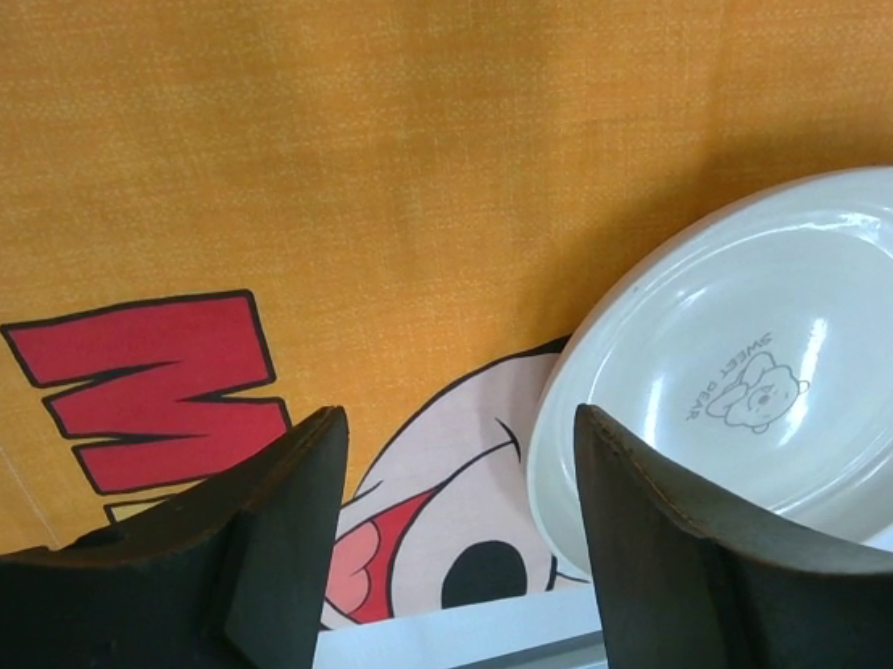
**Teleop check — nudging the hand 4 cm forward, would it still be short of the round white plate at (777,349)?**
Yep

**Identify whether the round white plate at (777,349) is left or right of the gripper in the image. Answer in a sentence.**
In the photo, the round white plate at (777,349) is found to the right of the gripper.

